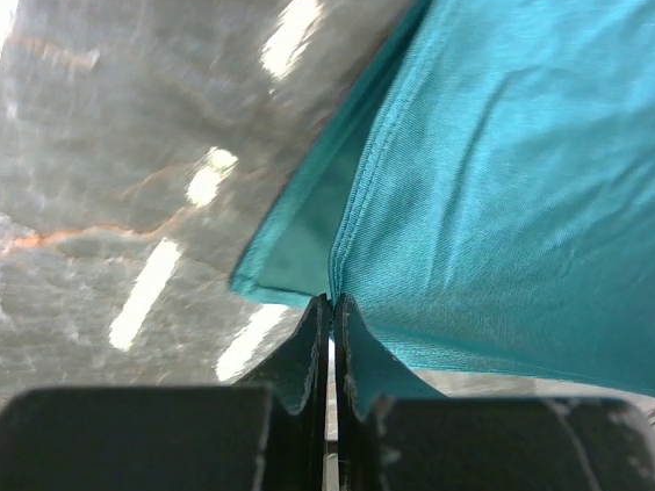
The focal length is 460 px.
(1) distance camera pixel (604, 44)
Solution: 16.9 cm
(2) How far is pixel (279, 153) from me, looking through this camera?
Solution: 15.6 cm
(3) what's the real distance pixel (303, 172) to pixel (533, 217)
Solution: 12.9 cm
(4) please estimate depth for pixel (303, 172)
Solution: 16.4 cm
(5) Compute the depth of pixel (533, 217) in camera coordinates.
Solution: 22.6 cm
